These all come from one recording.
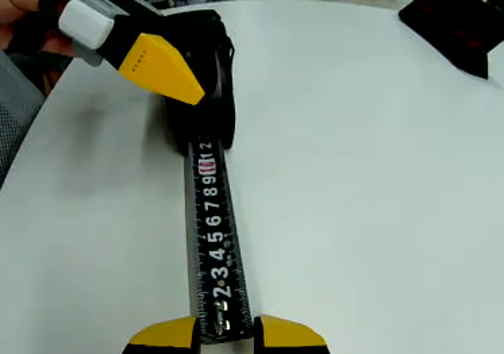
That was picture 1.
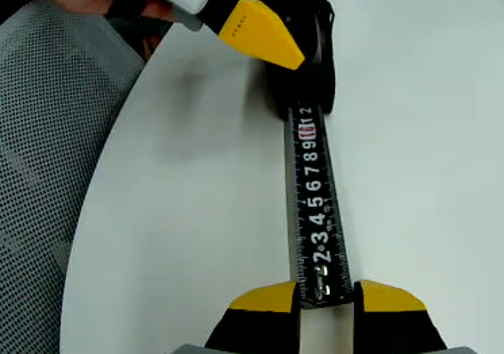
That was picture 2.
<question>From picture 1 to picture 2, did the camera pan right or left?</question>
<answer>left</answer>
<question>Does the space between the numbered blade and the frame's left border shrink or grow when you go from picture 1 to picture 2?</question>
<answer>grow</answer>
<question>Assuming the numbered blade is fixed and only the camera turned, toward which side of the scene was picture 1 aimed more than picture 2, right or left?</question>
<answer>right</answer>
